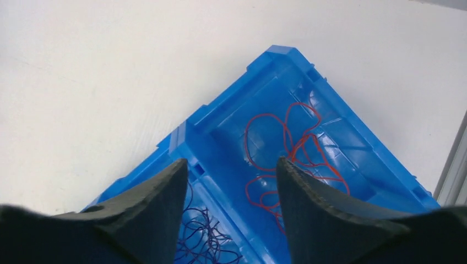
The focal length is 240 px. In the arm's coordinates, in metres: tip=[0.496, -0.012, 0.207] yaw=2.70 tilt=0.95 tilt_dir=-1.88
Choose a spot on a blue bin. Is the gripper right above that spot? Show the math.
Blue bin: at (215, 165)
Going straight down, the gripper lands at: (257, 154)
Offset right in the image ≈ -0.042 m
Offset up in the image ≈ -0.010 m
Image right, in the arm's axes = (cos(yaw), sin(yaw)) = (cos(2.70), sin(2.70)) = (-0.904, 0.427)
Image up, in the arm's axes = (-sin(yaw), cos(yaw)) = (-0.427, -0.904)
Move = offset right × image right + offset up × image up = -0.042 × (-0.904, 0.427) + (-0.010) × (-0.427, -0.904) = (0.042, -0.009) m
Goal = tip + move = (0.496, -0.012) + (0.042, -0.009) = (0.538, -0.021) m
Distance to move = √(0.042² + (-0.009)²) = 0.043 m
Lined up (within 0.02 m)? 0.043 ≥ 0.02, so no
